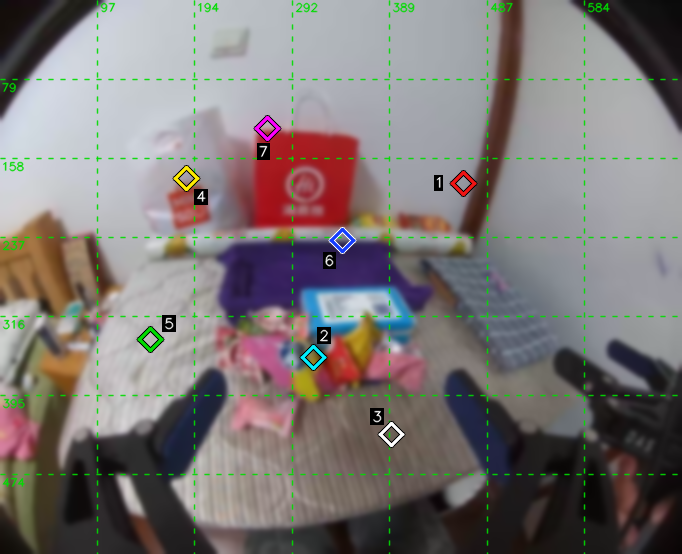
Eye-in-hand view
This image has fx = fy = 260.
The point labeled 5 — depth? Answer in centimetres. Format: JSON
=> {"answer_cm": 33.6}
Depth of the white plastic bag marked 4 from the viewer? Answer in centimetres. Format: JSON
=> {"answer_cm": 44.1}
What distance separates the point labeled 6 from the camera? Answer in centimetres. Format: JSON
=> {"answer_cm": 59.7}
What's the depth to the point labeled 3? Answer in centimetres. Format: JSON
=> {"answer_cm": 28.1}
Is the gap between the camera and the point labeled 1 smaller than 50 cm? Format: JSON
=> {"answer": false}
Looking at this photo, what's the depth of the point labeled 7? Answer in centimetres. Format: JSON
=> {"answer_cm": 53.4}
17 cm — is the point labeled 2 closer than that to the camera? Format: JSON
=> {"answer": false}
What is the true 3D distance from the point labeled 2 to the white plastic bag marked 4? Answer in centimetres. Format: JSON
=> {"answer_cm": 45.0}
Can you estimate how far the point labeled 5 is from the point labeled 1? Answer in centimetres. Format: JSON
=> {"answer_cm": 94.3}
